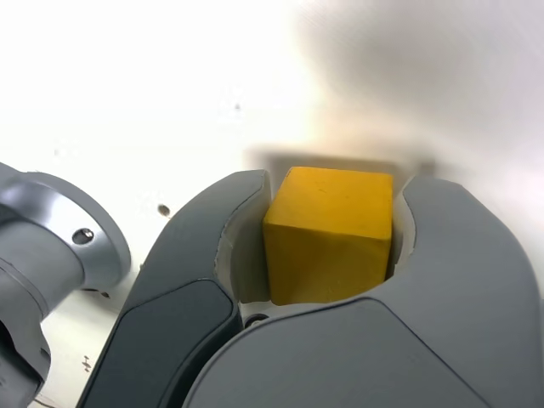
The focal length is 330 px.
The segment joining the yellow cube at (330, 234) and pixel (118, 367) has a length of 6.5 centimetres.
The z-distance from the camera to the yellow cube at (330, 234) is 10.1 centimetres.
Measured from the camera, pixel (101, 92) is 17.2 centimetres away.
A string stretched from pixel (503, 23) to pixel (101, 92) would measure 17.7 centimetres.
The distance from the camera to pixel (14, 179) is 22.0 centimetres.
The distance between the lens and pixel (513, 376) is 5.0 centimetres.
